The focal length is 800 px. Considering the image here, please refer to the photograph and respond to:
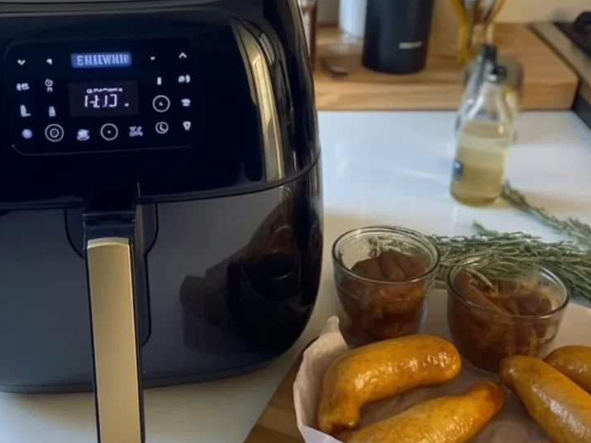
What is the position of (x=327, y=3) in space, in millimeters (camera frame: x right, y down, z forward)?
(53, -358, 1325)

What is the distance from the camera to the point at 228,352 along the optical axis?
0.61 m

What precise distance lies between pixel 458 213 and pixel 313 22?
15.1 inches

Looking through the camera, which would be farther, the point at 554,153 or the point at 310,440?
the point at 554,153

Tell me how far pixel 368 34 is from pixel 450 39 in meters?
0.17

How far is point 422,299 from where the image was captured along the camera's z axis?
0.67m

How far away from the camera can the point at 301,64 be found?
0.55 metres

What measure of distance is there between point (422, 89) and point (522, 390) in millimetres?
622

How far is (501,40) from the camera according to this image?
128cm

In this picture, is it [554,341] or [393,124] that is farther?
[393,124]

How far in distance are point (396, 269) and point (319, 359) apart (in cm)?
10

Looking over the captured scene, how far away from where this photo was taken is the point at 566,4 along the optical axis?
1.36 metres

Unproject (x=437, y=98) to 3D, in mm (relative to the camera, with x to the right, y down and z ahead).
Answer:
(200, -174, 1142)

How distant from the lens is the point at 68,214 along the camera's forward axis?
20.4 inches

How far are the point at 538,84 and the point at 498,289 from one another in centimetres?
51

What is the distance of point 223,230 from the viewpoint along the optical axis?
55 centimetres

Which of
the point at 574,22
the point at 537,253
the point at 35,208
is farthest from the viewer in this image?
the point at 574,22

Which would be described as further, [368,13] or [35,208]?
[368,13]

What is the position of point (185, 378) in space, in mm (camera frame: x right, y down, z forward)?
(-86, 122, 623)

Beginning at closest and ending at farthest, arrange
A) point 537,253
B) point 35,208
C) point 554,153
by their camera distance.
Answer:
point 35,208
point 537,253
point 554,153

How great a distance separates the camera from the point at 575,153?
3.47 ft

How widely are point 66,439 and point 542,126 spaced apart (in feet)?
2.61

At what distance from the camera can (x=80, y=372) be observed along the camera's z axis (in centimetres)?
59
